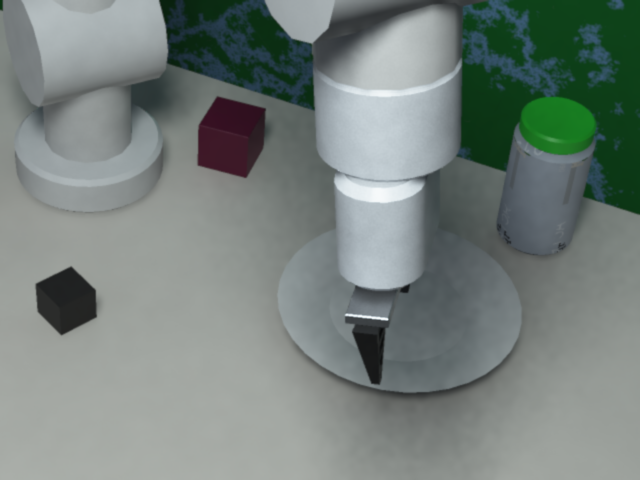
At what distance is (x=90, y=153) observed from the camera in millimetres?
1228

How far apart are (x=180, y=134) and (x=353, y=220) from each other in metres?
0.609

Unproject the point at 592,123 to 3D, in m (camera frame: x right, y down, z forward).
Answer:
(0.213, -0.091, 1.176)

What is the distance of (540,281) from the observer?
3.995 feet

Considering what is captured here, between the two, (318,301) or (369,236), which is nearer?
(369,236)

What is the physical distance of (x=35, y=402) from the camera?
1.084 m

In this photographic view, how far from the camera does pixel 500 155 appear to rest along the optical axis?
174.4 centimetres

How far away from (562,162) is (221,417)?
332mm

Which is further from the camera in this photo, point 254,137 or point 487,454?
point 254,137

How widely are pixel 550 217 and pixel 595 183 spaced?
52.6cm

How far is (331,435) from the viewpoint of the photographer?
108.1 centimetres

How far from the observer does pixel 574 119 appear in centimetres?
117.9

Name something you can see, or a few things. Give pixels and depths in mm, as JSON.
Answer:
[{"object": "jar", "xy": [546, 175], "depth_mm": 1178}, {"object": "plate", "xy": [427, 321], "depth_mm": 1168}]

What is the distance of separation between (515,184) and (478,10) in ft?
1.577

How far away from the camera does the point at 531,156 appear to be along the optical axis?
46.20 inches

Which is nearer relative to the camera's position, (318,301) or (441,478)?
(441,478)

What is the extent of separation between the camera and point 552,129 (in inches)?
45.95

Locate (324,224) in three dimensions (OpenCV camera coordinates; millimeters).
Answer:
(4, -13, 1251)
